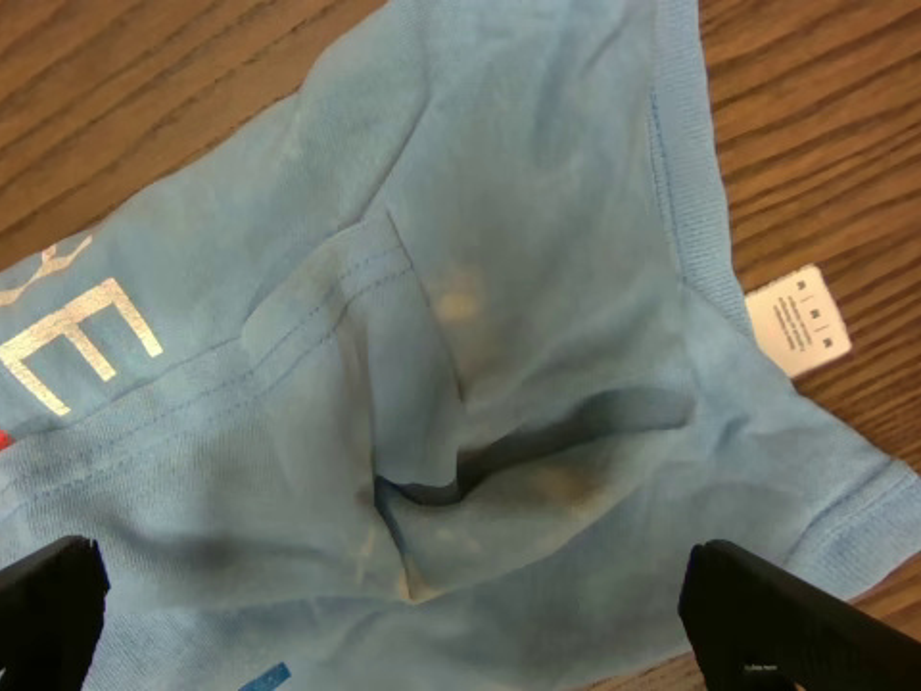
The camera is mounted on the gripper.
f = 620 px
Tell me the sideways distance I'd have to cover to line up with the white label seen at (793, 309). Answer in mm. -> 110 mm right
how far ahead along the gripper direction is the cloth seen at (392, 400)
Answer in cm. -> 6.6 cm
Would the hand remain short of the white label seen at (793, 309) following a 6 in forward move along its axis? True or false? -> false
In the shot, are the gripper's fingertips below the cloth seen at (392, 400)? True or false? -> true
